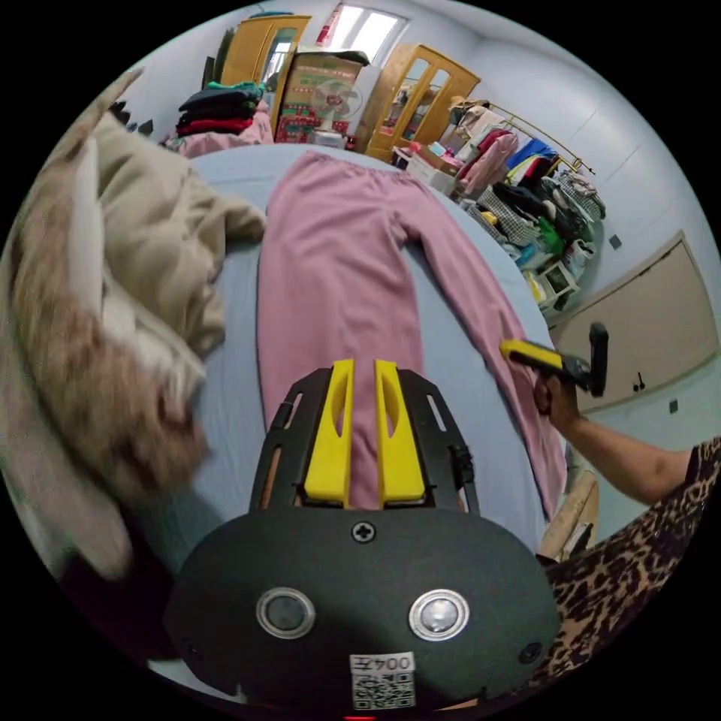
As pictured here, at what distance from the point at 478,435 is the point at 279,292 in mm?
360

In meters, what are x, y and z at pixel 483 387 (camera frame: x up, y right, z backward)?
(-0.035, 0.206, -0.326)

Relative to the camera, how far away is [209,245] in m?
0.217

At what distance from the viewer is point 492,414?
31.5 cm

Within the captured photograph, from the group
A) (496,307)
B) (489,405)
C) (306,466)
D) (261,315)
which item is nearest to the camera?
(306,466)

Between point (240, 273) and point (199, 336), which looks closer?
point (199, 336)

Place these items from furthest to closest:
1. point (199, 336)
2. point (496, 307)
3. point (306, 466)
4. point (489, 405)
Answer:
point (496, 307), point (489, 405), point (199, 336), point (306, 466)

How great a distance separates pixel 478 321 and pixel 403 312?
15.8 centimetres

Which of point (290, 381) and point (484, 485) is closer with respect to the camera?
point (290, 381)

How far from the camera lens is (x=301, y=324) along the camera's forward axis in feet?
0.842

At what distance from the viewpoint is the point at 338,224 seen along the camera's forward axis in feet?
1.076

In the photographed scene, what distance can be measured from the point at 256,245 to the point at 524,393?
55.0cm

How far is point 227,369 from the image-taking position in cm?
21.3

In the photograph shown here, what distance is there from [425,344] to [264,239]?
29.1 centimetres

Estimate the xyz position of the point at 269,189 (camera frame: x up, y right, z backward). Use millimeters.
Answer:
(373, -196, -327)

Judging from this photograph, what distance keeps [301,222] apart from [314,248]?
0.229 feet

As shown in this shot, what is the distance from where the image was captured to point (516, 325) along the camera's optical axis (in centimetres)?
41.5

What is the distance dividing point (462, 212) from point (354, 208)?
1.550 feet

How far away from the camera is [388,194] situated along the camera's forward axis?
1.345 ft

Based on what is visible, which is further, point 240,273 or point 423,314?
point 423,314

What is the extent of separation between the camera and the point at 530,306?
1.640ft

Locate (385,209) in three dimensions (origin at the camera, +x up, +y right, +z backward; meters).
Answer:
(0.324, 0.049, -0.364)

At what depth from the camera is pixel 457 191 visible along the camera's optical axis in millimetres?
1746
